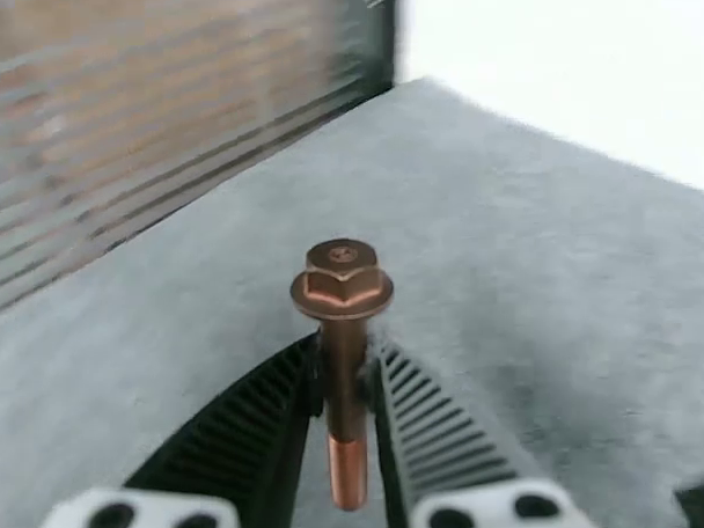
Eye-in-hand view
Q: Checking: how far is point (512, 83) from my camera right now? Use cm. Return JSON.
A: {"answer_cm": 54.2}
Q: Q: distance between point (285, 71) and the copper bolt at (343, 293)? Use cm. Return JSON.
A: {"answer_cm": 49.4}
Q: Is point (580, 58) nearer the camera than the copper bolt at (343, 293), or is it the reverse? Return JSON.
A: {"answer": "copper bolt at (343, 293)"}
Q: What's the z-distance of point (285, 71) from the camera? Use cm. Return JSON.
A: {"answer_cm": 55.4}
